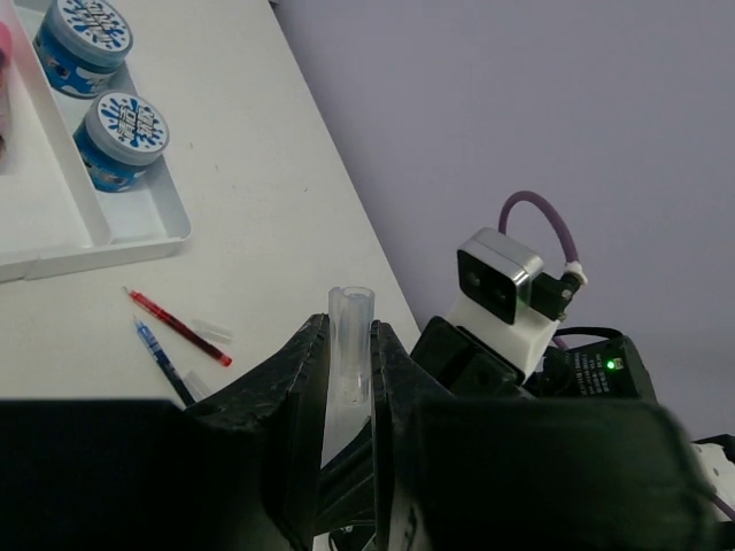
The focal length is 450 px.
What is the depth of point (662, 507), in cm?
3.0
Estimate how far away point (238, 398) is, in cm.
8.0
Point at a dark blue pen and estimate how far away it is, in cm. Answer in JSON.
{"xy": [146, 335], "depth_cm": 39.8}
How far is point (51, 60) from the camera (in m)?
0.39
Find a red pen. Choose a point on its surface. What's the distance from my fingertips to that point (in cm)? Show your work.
Where the fingertips would meet: at (349, 330), depth ≈ 14.9 cm
Red pen: at (139, 297), depth ≈ 40.6 cm
Forward = object depth - fingertip depth = 40.6 - 14.9 = 25.7 cm
Right of the fingertips ≈ -20.0 cm
Down from the fingertips ≈ 0.0 cm
Straight-line distance = √(forward² + right² + down²) = √(25.7² + (-20.0)² + 0.0²) = 32.6 cm
